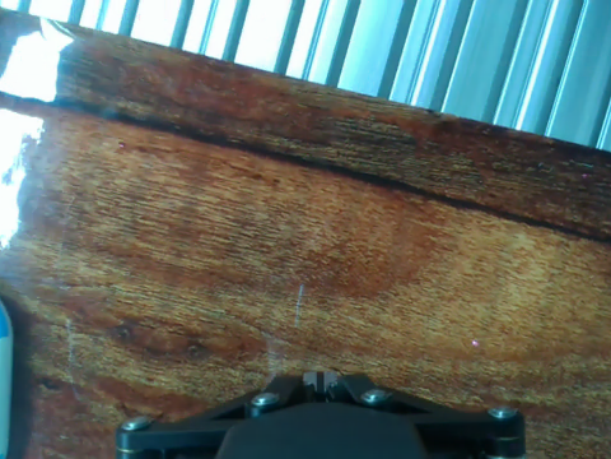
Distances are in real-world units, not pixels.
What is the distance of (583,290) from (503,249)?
0.066 m

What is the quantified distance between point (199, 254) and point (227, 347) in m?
0.074

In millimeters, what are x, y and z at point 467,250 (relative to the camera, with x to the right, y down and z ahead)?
(122, 16, 426)

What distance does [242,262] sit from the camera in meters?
0.439

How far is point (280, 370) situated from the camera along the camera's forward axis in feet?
1.445

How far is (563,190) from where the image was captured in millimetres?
419

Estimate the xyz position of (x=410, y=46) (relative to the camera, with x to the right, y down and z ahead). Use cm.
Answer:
(7.8, -13.6, 42.4)

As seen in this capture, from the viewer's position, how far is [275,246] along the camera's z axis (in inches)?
17.19

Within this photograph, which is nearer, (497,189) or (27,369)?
(497,189)

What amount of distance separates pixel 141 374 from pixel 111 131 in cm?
18.5

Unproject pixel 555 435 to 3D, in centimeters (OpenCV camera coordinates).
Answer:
(18.8, 15.5, 42.9)

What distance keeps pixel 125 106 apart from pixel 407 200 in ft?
0.734

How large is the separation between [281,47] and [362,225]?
0.476 ft

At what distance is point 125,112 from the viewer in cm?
43.9

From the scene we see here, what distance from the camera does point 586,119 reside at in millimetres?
417

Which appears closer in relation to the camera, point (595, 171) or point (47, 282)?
point (595, 171)

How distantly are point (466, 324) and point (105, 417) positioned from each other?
285mm

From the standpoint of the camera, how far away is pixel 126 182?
0.442 meters

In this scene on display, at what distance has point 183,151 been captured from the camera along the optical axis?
1.435ft

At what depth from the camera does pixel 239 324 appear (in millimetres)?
441

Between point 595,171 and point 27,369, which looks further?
point 27,369
